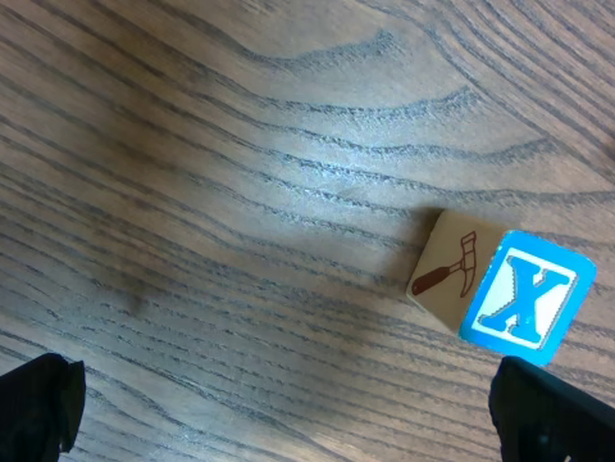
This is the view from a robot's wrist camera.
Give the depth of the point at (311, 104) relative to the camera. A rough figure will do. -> 0.12 m
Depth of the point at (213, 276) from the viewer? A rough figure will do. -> 0.12 m
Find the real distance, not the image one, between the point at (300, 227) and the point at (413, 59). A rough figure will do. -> 0.06 m
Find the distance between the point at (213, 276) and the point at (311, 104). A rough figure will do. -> 0.06 m
